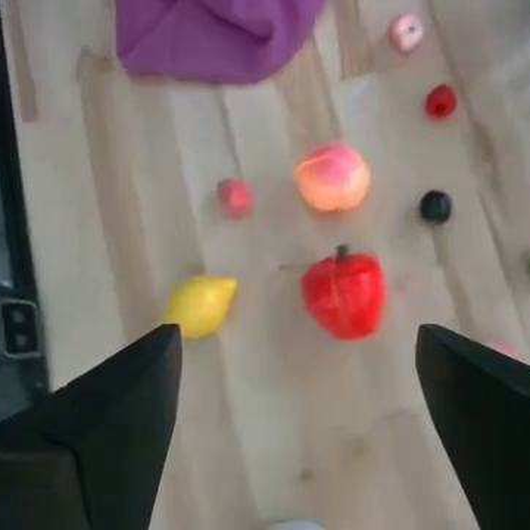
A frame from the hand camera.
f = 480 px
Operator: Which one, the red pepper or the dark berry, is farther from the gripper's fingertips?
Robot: the dark berry
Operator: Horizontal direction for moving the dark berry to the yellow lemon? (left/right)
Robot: left
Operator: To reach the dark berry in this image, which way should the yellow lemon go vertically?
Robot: up
